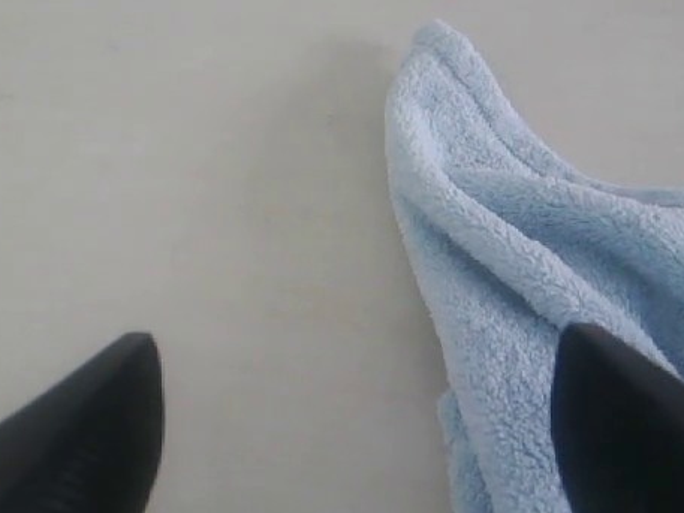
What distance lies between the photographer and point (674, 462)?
0.083 meters

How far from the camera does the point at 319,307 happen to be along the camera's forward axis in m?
0.311

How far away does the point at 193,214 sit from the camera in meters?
0.341

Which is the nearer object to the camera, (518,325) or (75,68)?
(518,325)

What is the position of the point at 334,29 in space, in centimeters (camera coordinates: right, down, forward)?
(-0.4, -12.4, 39.6)

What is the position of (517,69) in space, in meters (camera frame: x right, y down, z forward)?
(0.089, -0.095, 0.368)

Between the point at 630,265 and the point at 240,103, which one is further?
the point at 240,103

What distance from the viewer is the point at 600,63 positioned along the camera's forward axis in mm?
365

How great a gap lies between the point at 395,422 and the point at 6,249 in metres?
0.192

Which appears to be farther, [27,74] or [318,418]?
[27,74]

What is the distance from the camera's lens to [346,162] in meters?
0.348

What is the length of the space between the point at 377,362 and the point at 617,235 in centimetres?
10.5

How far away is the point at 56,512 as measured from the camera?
0.083 meters

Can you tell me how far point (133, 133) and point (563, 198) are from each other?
0.694 feet

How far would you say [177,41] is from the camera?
401 mm

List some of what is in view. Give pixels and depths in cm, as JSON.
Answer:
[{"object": "bare table", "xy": [108, 117], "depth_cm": 37.6}]

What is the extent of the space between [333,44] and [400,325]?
170 millimetres

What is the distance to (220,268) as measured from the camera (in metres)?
0.325
